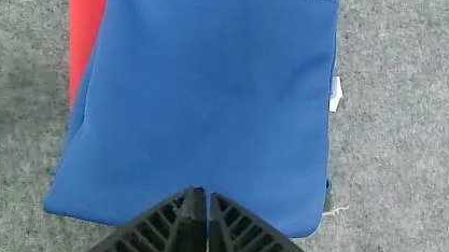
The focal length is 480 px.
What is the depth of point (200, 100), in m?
0.269
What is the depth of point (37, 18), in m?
0.311
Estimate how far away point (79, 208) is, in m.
0.255
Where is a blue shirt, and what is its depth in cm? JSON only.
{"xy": [207, 71], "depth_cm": 27.3}
